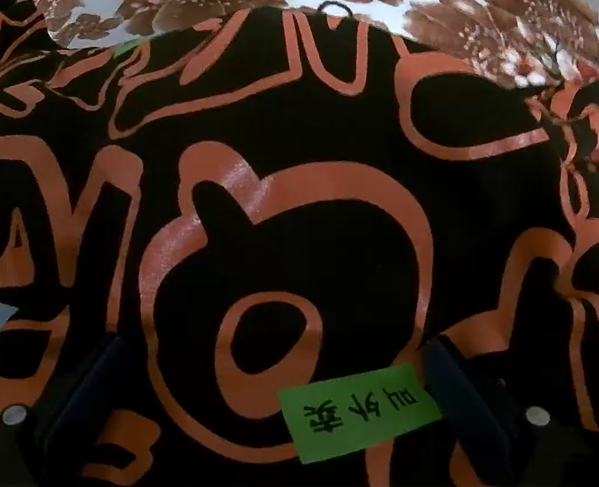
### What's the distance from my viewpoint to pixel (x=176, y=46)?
14.2 cm

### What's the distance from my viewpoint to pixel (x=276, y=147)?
11.9 cm

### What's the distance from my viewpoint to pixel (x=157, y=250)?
11.4 cm

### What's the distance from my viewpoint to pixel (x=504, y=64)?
30.8 cm

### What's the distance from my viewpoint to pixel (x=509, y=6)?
33.6 cm

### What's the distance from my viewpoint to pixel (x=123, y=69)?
14.7 cm

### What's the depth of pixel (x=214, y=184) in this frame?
11.8 cm

